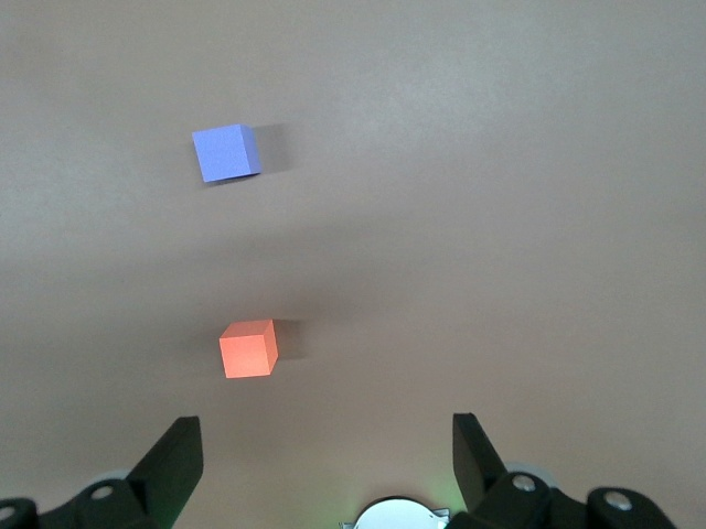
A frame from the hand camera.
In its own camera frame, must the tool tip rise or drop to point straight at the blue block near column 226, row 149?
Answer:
Up
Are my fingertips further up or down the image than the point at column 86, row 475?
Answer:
Up
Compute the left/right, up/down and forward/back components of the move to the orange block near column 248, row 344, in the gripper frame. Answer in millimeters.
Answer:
130 millimeters to the left, 94 millimeters down, 407 millimeters forward
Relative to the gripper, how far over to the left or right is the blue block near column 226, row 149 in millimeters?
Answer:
140 millimeters to the left
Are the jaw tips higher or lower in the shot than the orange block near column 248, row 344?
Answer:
Lower
